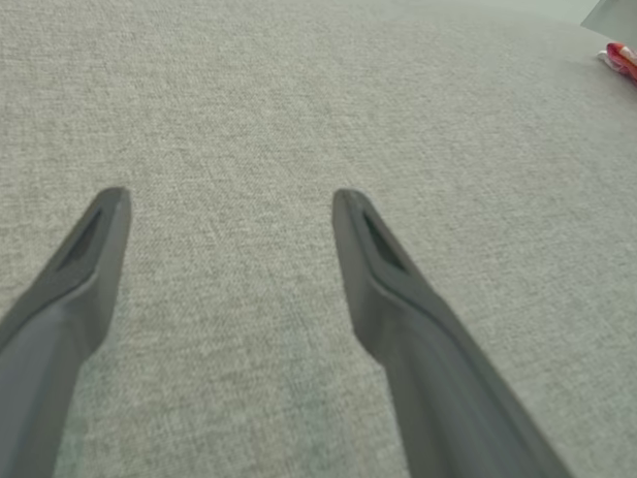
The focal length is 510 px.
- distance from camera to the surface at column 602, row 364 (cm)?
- About 17 cm.
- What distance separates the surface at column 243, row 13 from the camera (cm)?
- About 23 cm.
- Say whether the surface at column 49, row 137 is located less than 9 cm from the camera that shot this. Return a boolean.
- False
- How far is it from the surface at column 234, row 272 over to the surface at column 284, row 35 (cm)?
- About 14 cm.
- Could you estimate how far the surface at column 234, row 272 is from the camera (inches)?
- About 5 in.
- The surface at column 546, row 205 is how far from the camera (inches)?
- About 9 in.
